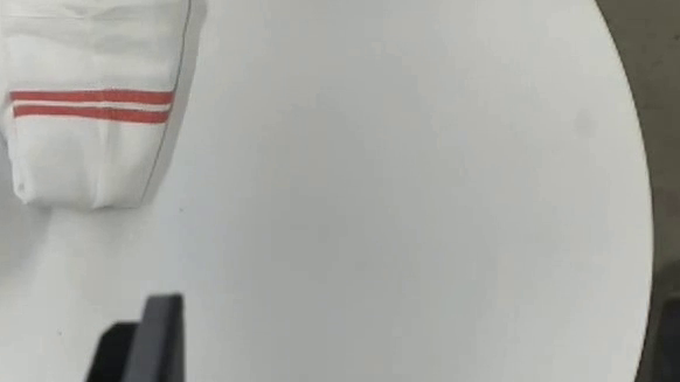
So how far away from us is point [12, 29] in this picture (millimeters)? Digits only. 667
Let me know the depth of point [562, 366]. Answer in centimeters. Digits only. 78.8
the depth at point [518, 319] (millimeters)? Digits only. 778
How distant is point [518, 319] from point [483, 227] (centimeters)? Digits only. 9.2
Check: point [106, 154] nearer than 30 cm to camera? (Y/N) N
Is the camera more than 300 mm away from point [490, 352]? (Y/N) Y
